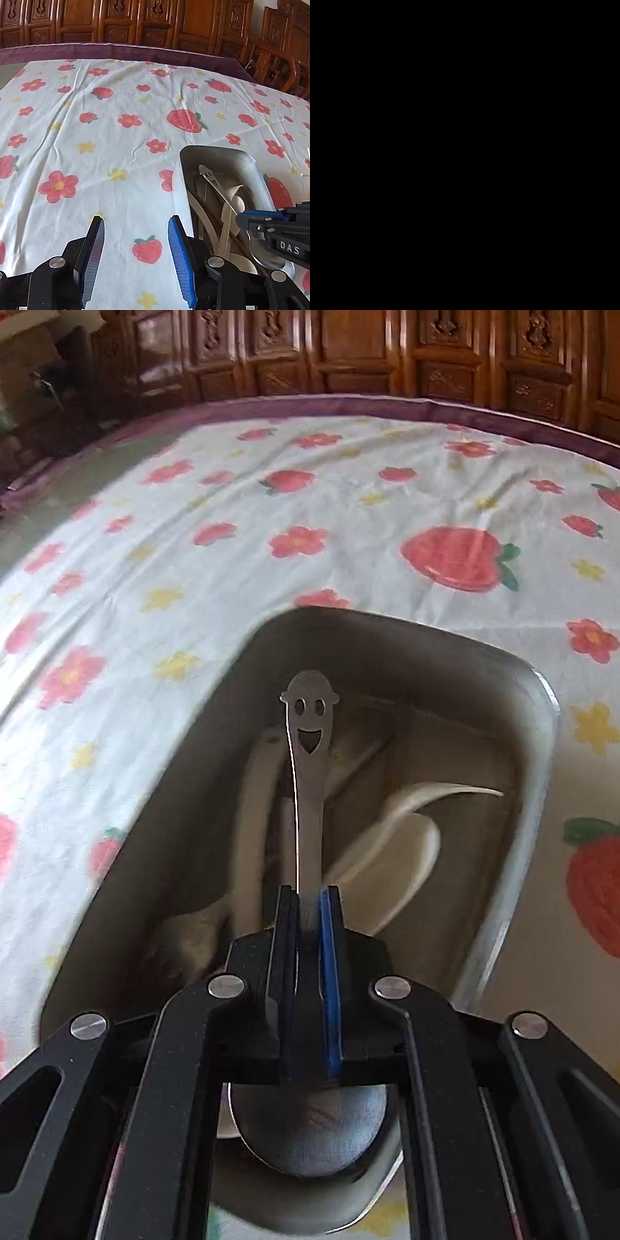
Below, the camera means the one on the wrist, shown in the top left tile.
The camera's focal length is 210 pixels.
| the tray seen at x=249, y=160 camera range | 302 millimeters. |
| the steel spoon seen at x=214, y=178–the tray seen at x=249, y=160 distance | 69 millimeters. |
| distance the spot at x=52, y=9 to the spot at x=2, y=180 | 1236 millimeters. |
